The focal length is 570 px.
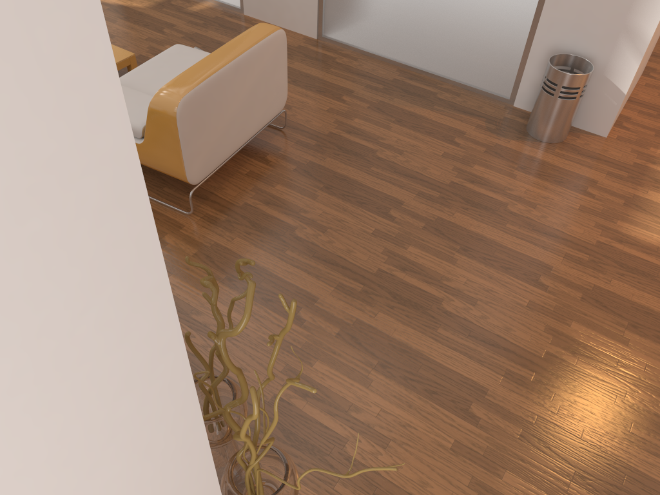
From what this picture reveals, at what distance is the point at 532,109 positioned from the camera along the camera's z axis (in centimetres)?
366

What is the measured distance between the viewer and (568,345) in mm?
2399

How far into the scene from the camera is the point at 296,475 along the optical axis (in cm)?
146

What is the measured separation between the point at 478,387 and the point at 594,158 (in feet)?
5.97

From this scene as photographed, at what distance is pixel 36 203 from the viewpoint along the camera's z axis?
0.47 metres

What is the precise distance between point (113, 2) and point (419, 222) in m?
3.34

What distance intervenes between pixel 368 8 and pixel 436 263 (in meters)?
2.11

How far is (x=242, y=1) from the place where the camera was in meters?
4.49

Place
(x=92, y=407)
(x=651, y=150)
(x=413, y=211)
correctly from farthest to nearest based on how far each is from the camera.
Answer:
(x=651, y=150) > (x=413, y=211) > (x=92, y=407)

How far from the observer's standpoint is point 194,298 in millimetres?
2498

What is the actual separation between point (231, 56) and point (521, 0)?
5.88ft

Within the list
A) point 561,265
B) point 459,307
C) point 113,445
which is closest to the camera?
point 113,445

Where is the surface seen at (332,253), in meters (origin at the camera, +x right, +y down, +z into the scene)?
(0.01, 0.03, 2.72)

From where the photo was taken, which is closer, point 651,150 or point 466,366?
point 466,366

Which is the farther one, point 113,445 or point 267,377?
point 267,377

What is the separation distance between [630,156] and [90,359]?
3484mm

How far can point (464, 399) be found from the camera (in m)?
2.20

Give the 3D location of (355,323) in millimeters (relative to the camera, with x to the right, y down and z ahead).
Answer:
(109, 323, 2437)

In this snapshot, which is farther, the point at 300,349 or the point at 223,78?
the point at 223,78

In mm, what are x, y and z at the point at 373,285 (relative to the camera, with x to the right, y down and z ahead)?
(197, 174, 2591)

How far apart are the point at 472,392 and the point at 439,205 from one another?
110 cm

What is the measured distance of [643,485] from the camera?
6.53 feet

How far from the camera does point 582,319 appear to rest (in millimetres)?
2499
